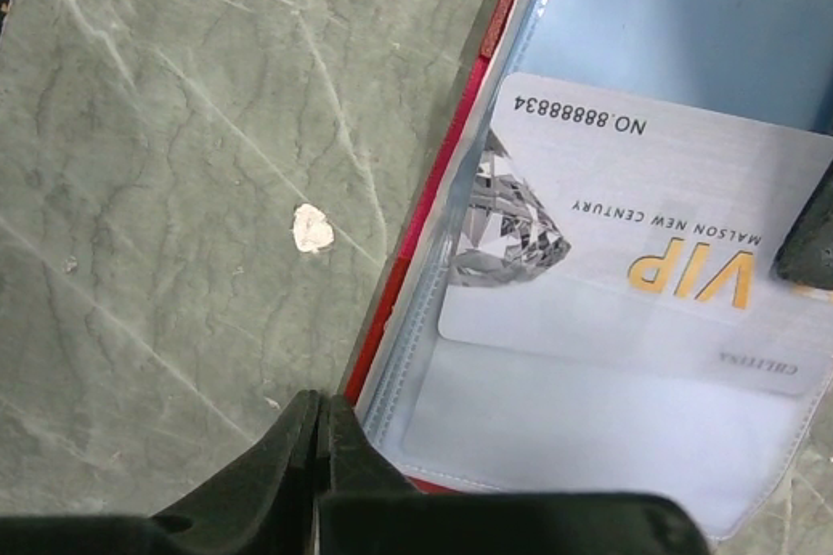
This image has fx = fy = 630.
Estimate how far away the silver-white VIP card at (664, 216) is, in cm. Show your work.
Real size ≈ 5.3 cm
Edges: (634, 367), (686, 108)
Apparent size = √((686 − 634)² + (367 − 108)²) = 264 px
Distance = focal length × real size / apparent size = 630 × 5.3 / 264 = 12.6 cm
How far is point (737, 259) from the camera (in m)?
0.128
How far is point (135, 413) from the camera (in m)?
0.153
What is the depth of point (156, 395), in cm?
15.2
